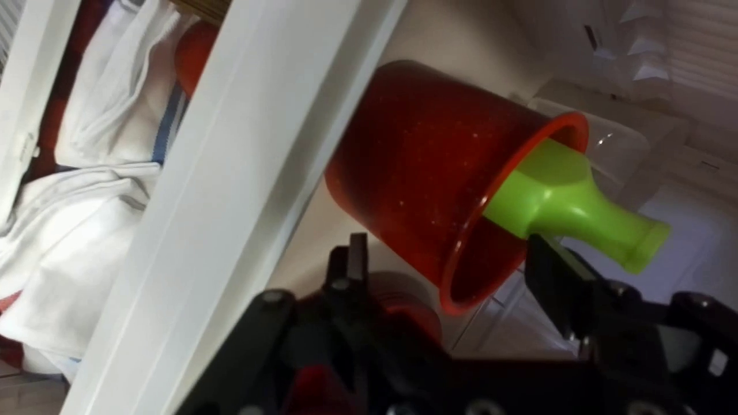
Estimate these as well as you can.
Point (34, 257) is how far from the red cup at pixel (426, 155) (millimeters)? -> 363 mm
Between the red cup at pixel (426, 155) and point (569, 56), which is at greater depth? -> point (569, 56)
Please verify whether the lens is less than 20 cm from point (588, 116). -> no
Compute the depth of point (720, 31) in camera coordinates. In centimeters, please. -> 17.5 cm
